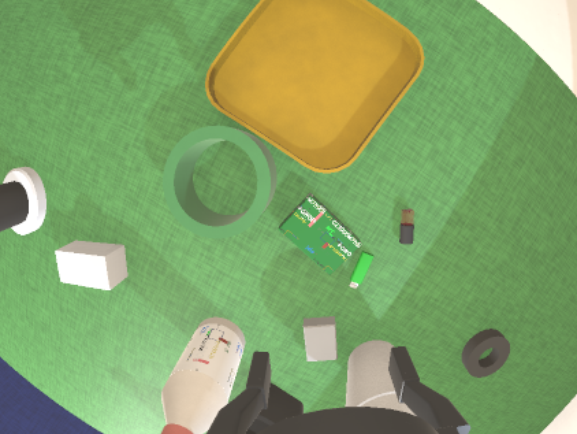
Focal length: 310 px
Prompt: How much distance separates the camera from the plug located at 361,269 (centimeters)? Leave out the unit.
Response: 31.3

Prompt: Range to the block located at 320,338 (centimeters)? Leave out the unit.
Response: 32.0

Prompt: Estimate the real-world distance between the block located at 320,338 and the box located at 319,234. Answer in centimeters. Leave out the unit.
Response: 11.7

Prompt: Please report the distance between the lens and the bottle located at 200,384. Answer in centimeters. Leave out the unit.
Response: 23.6

